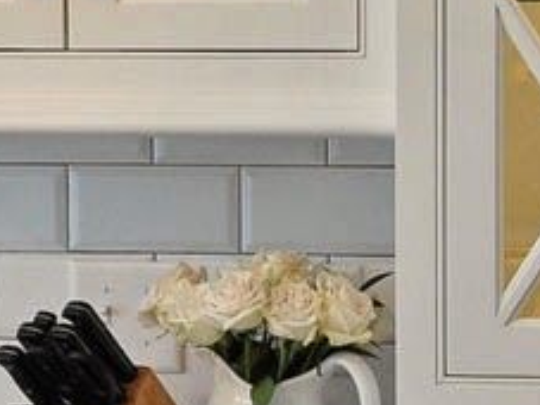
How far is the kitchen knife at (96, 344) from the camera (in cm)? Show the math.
Edges: (69, 301), (130, 387)
Actual size across the view ≈ 11.8 cm
Apparent size = √((130 − 69)² + (387 − 301)²) = 105 px
Focal length ≈ 1960 px
Distance = focal length × actual size / apparent size = 1960 × 11.8 / 105 = 220.3 cm
